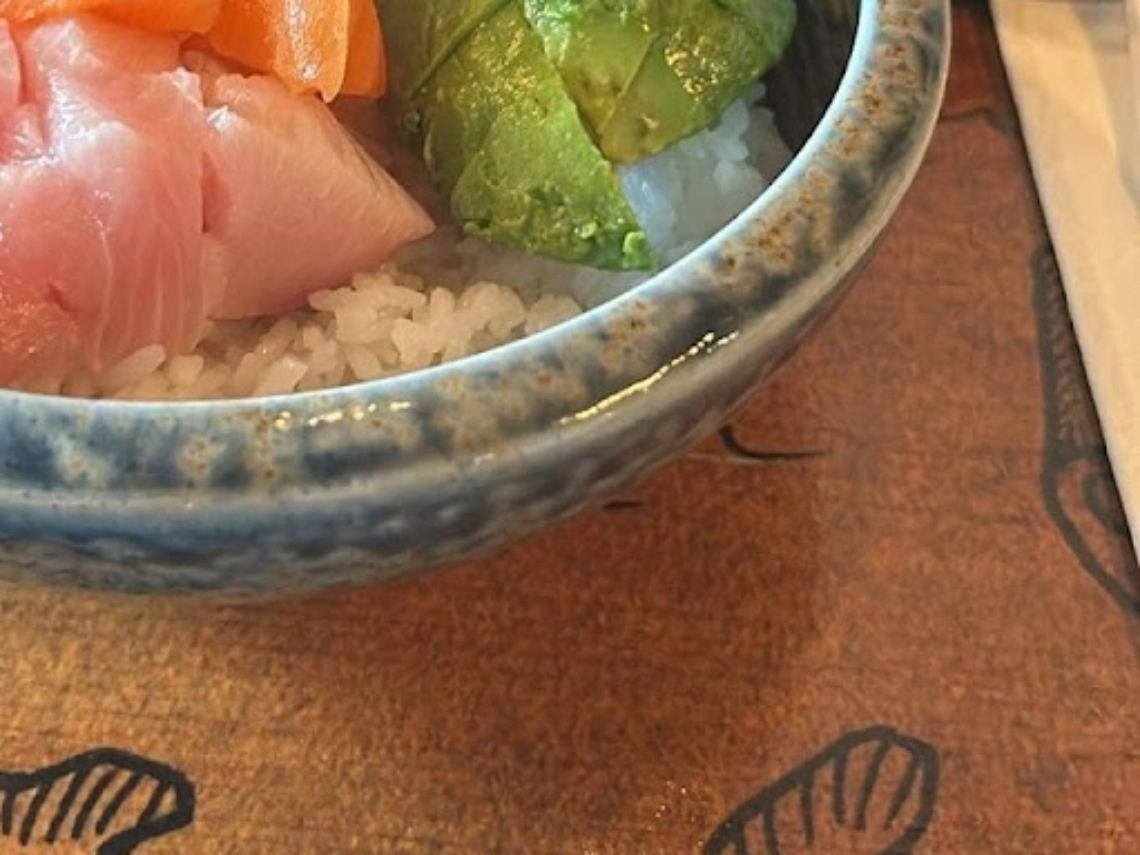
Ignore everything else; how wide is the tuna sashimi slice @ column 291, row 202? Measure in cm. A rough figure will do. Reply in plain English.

3 centimetres

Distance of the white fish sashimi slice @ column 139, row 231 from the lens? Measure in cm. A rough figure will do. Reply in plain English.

Depth: 38 centimetres.

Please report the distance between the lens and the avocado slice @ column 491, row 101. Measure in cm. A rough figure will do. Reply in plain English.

It's roughly 41 centimetres from the lens.

